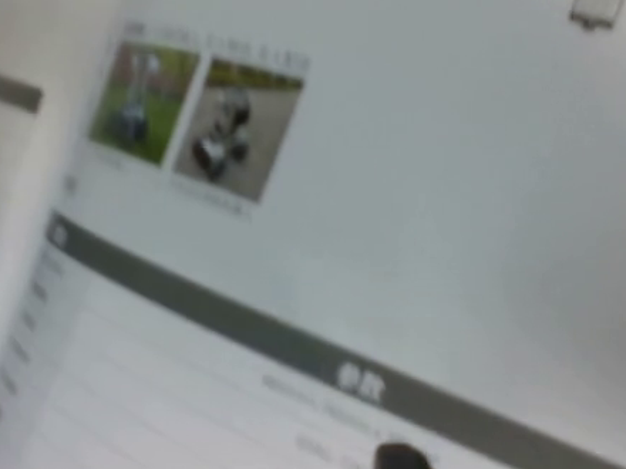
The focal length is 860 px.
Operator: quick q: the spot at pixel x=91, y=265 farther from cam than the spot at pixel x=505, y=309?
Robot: yes
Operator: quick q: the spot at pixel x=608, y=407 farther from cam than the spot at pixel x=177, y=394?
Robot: no
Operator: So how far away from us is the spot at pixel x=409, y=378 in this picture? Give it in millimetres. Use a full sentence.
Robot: Relative to the camera, the spot at pixel x=409, y=378 sits at a depth of 162 mm.
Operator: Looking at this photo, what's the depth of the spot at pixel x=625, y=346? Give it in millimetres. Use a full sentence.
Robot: Along the camera's viewing axis, the spot at pixel x=625, y=346 is 144 mm out.
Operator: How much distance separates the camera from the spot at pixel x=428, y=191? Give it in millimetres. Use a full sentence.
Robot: From where the picture was taken, the spot at pixel x=428, y=191 is about 165 mm away.
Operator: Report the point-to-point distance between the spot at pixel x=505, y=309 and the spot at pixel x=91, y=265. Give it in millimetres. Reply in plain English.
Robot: Straight-line distance, the spot at pixel x=505, y=309 to the spot at pixel x=91, y=265: 105 mm.
